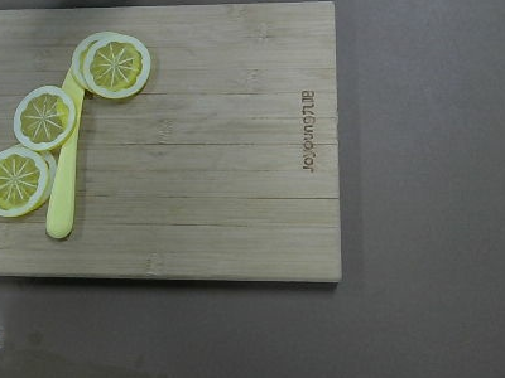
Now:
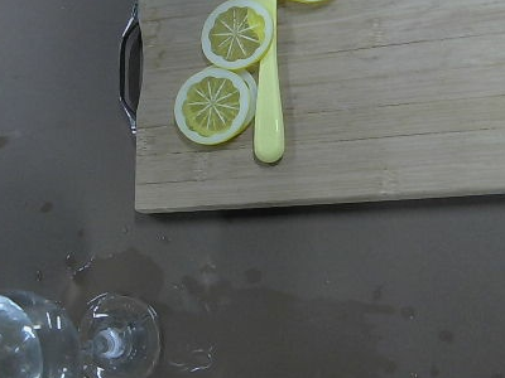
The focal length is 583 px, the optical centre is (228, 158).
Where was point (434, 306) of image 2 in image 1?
[183, 375]
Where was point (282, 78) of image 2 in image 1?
[80, 163]
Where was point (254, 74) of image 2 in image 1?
[55, 157]
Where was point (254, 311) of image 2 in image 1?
[31, 371]
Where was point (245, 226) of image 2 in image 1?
[34, 292]
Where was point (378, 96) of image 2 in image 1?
[158, 187]
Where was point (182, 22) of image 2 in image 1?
[0, 100]
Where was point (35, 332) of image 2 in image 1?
out of view
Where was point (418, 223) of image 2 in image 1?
[180, 301]
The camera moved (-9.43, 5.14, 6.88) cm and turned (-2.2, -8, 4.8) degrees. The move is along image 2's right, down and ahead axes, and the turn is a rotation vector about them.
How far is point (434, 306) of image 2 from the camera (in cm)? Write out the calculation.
In image 1: (183, 375)
Lens distortion: small
With the camera's turn undone = (183, 375) rotated by (2.2, 8, -4.8) degrees = (282, 350)
Shift in x = 282 - 434 = -152 px
Pixels from centre = 282 - 228 = 54 px
Depth = (focal length * move right - pixels from centre * move ahead) / shift = (583 * (-9.43) - 54 * 6.88) / (-152) = (-5497.69 - 371.52) / (-152) = -5869.21 / (-152) = 38.6 cm
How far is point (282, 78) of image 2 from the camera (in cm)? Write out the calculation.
In image 1: (80, 163)
Lens distortion: small
With the camera's turn undone = (80, 163) rotated by (2.2, 8, -4.8) degrees = (164, 149)
Shift in x = 164 - 282 = -118 px
Pixels from centre = 164 - 228 = -64 px
Depth = (focal length * move right - pixels from centre * move ahead) / shift = (583 * (-9.43) - (-64) * 6.88) / (-118) = (-5497.69 - (-440.32)) / (-118) = -5057.37 / (-118) = 42.9 cm
